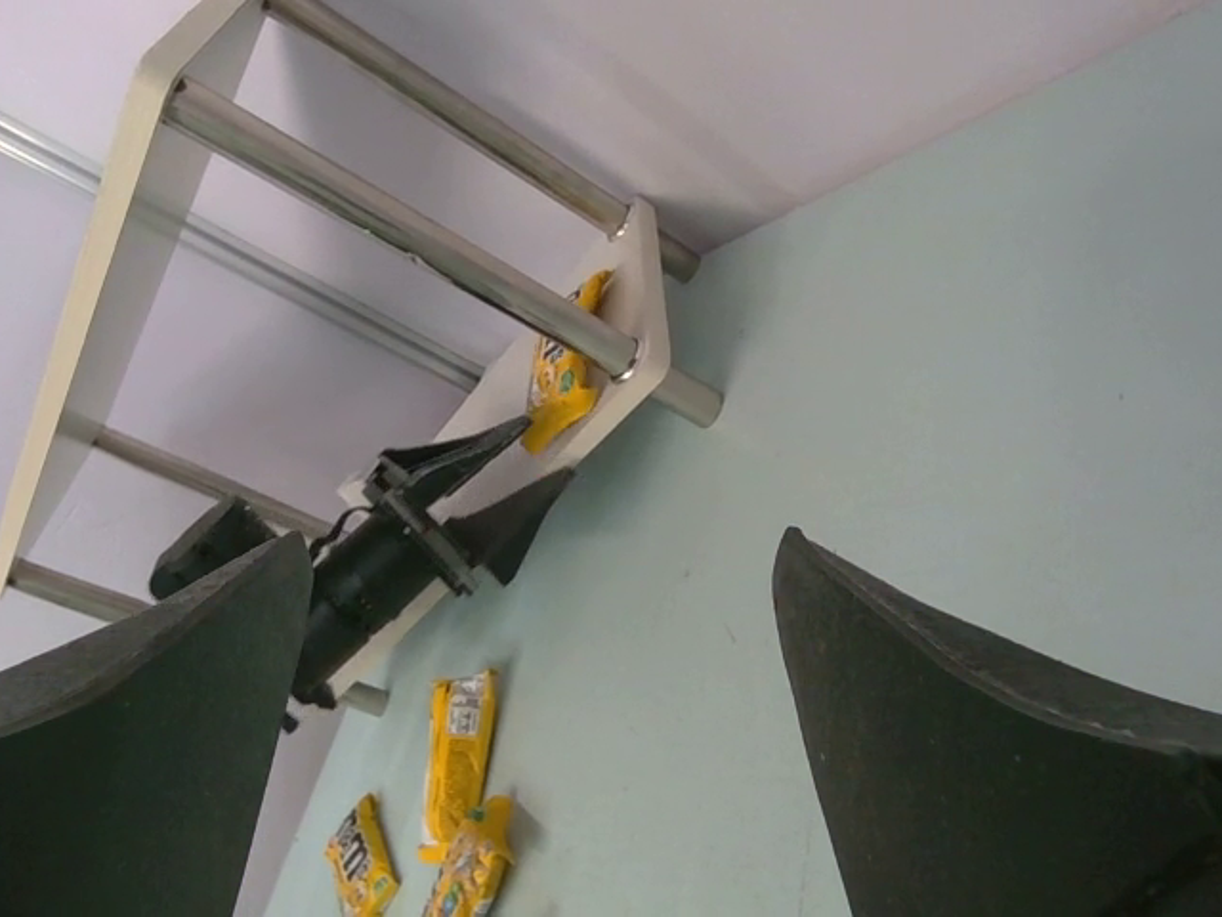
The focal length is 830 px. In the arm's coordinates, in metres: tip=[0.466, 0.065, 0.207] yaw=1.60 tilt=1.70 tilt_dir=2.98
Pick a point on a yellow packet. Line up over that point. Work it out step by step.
Yellow packet: pixel (560, 373)
Spot straight below the gripper: (1143, 852)
Error right in the image: about -0.131 m
Error up in the image: about 0.328 m
Image right, in the arm's axes = (cos(yaw), sin(yaw)) = (cos(1.60), sin(1.60)) = (-0.029, 1.000)
Image up, in the arm's axes = (-sin(yaw), cos(yaw)) = (-1.000, -0.029)
Move = error right * image right + error up * image up = -0.131 * (-0.029, 1.000) + 0.328 * (-1.000, -0.029) = (-0.324, -0.141) m
New position = tip + move = (0.466, 0.065) + (-0.324, -0.141) = (0.142, -0.076) m
Distance to move = sqrt((-0.324)^2 + (-0.141)^2) = 0.353 m
Lined up before moving (within 0.02 m)? 0.353 >= 0.02, so no
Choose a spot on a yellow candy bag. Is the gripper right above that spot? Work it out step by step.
Yellow candy bag: pixel (464, 696)
Spot straight below the gripper: (1143, 852)
Error right in the image: about -0.336 m
Error up in the image: about 0.239 m
Image right, in the arm's axes = (cos(yaw), sin(yaw)) = (cos(1.60), sin(1.60)) = (-0.029, 1.000)
Image up, in the arm's axes = (-sin(yaw), cos(yaw)) = (-1.000, -0.029)
Move = error right * image right + error up * image up = -0.336 * (-0.029, 1.000) + 0.239 * (-1.000, -0.029) = (-0.229, -0.343) m
New position = tip + move = (0.466, 0.065) + (-0.229, -0.343) = (0.237, -0.278) m
Distance to move = sqrt((-0.229)^2 + (-0.343)^2) = 0.412 m
Lined up (within 0.02 m)? 0.412 >= 0.02, so no
